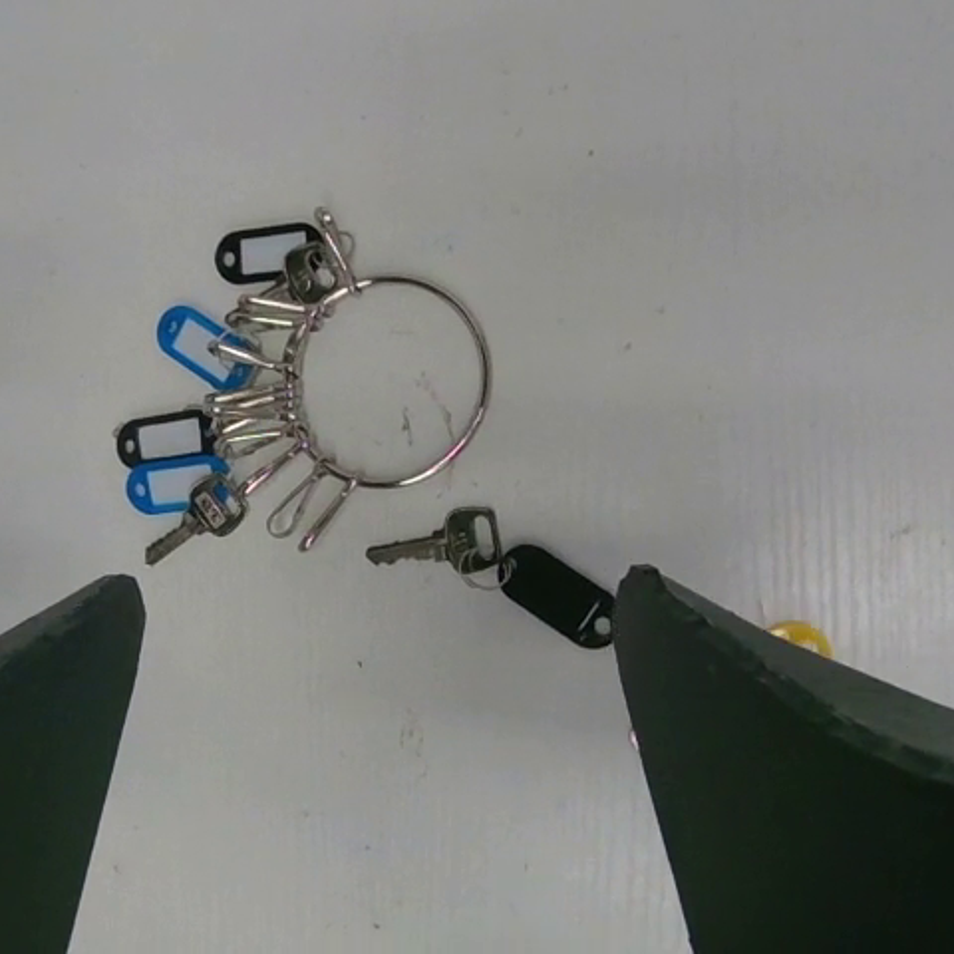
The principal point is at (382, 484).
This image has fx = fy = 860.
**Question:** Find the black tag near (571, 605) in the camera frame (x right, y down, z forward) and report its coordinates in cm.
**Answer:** (6.7, 4.3, 30.5)

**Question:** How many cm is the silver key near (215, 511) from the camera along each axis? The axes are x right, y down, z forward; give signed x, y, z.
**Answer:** (-6.9, 1.1, 35.2)

